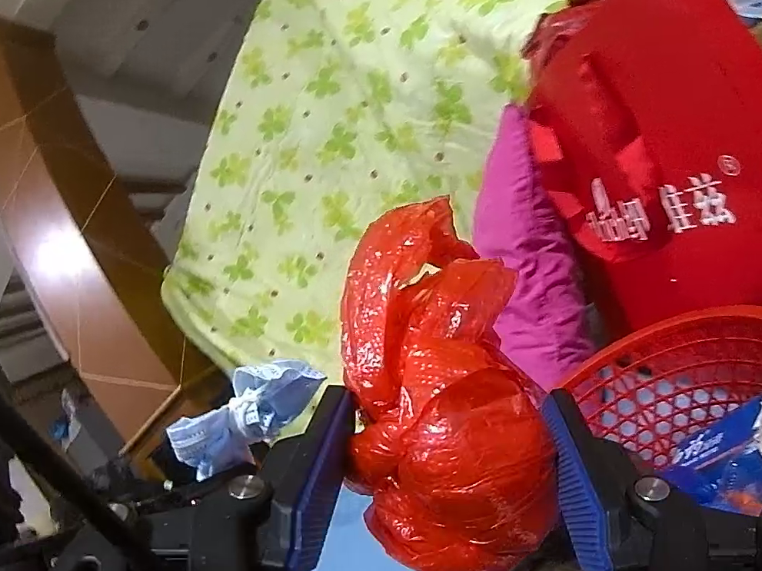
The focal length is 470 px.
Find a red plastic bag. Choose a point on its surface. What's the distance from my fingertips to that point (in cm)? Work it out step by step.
Where the fingertips would meet: at (444, 400), depth ≈ 12.9 cm
Red plastic bag: at (452, 453), depth ≈ 9.9 cm
Ahead = object depth - fingertip depth = 9.9 - 12.9 = -3.0 cm
Right of the fingertips ≈ 0.2 cm
Down from the fingertips ≈ 0.4 cm
Total distance = √(ahead² + right² + down²) = √((-3.0)² + 0.2² + 0.4²) = 3.0 cm
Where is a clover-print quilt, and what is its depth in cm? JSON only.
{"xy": [379, 68], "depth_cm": 96.4}
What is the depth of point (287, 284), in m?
1.294
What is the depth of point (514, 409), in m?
0.109
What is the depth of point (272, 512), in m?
0.071
